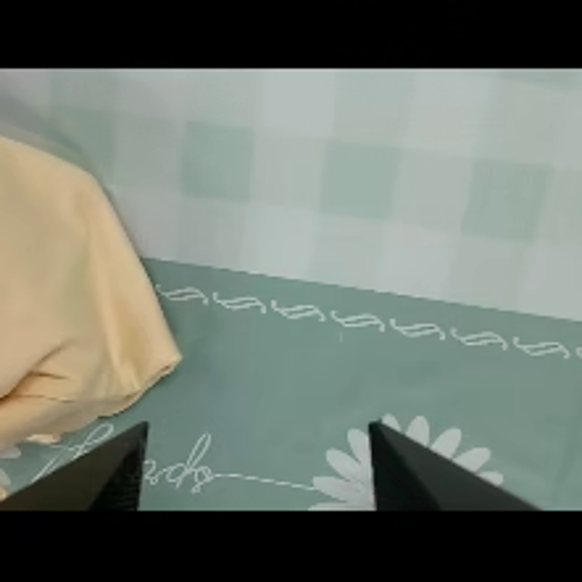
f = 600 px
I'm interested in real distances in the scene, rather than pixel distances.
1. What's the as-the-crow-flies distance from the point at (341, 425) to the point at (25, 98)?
0.268 metres
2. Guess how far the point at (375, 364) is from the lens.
0.367 metres
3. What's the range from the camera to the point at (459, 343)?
0.362 metres
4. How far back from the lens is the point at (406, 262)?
0.353 metres
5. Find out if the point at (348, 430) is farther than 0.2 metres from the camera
yes
